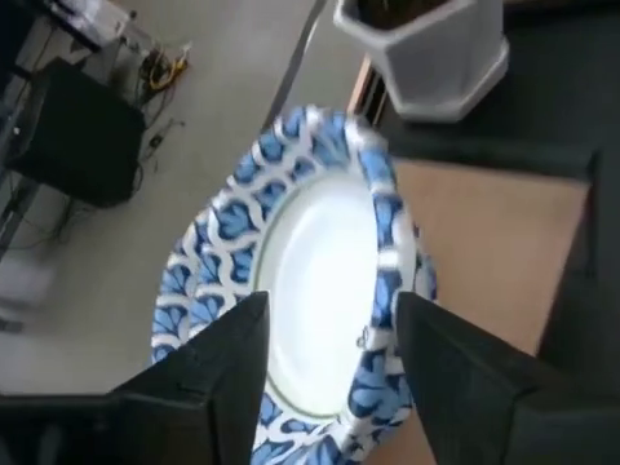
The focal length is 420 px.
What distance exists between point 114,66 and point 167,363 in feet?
11.150

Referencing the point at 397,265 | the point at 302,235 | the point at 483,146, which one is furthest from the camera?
the point at 483,146

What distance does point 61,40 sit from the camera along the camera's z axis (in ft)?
11.228

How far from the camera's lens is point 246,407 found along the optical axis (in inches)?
3.04

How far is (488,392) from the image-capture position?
0.064 m

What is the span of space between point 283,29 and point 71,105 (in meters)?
1.154

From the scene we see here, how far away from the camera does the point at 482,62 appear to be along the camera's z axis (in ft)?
1.318

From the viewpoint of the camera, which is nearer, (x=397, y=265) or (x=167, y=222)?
(x=397, y=265)

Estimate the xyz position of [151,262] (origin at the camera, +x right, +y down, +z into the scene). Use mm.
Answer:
(-773, 148, 2011)

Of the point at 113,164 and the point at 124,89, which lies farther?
the point at 124,89

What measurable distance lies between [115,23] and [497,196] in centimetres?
355.3

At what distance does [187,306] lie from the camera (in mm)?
280

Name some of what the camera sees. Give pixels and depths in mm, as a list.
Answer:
- bowl (311, 264): 262 mm

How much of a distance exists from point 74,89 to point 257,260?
232.9 cm

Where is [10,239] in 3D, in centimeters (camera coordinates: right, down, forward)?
(-181.7, 4.3, 245.5)

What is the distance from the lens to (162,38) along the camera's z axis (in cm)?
279.8

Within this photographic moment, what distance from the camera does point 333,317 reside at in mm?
242

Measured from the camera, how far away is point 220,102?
219.6 cm
